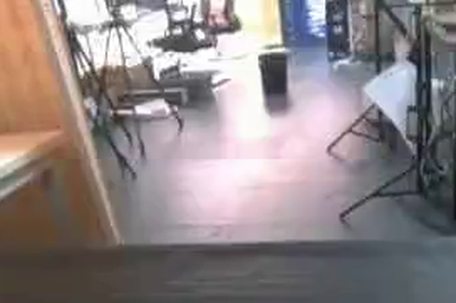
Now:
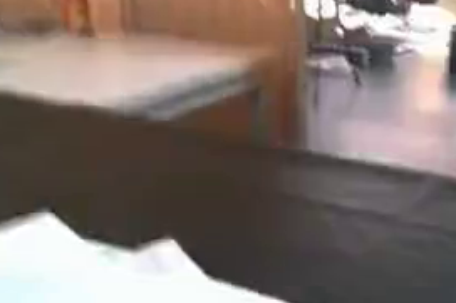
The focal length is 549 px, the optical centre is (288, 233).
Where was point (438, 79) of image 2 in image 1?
[257, 102]
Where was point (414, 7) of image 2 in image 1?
[222, 38]
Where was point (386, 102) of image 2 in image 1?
[211, 136]
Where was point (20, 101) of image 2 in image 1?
out of view
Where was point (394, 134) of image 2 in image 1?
[223, 166]
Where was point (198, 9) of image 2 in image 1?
out of view
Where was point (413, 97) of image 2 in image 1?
[236, 125]
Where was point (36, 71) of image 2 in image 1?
out of view
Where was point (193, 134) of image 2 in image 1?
out of view
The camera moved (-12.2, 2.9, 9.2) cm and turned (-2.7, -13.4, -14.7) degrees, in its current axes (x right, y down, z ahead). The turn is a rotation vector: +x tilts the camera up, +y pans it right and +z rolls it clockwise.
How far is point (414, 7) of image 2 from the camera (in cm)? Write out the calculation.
Same point in image 1: (222, 38)
Lens distortion: small
Without the rotation = (222, 38) rotated by (2.7, 13.4, 14.7) degrees = (406, 12)
Disparity in x = 406 - 414 = -8 px, too small to triangulate
Estimated depth ≈ 650.7 cm
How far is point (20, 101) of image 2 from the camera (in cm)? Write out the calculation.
Same point in image 1: out of view, so can't triangulate
Estimated depth ≈ 80.0 cm
